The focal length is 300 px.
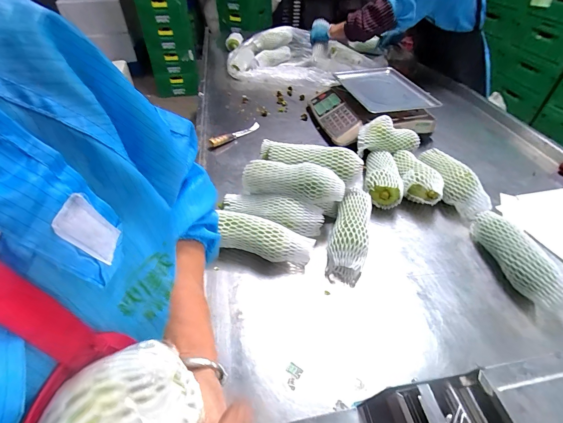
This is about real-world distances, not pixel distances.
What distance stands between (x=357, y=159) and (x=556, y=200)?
0.544m

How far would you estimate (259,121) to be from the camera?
1027 mm

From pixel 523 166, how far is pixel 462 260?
0.452m

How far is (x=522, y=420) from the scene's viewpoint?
11.23 inches

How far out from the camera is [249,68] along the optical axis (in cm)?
133.1

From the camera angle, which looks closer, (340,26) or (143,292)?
(143,292)

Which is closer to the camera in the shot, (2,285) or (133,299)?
(2,285)

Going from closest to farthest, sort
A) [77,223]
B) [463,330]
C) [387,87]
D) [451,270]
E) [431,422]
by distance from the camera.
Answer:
[77,223], [431,422], [463,330], [451,270], [387,87]

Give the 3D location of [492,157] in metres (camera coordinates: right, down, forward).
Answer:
(0.629, -0.160, 0.880)

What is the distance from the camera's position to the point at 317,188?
2.052ft

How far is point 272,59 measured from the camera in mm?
1339

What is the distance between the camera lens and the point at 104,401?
0.471 feet

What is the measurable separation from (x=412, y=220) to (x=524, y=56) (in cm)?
200.5

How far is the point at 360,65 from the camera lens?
50.99 inches

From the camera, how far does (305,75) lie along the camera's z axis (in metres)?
1.212

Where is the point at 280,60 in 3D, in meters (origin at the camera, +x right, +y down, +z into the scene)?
(-0.006, -0.694, 1.361)

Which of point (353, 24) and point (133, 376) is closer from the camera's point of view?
point (133, 376)

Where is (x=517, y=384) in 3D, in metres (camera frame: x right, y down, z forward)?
(0.245, 0.180, 0.307)

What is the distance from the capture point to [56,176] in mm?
147

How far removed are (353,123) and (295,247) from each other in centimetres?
51.4

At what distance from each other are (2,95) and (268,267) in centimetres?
53.6

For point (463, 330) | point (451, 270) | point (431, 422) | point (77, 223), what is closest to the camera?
point (77, 223)

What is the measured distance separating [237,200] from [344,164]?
260 mm
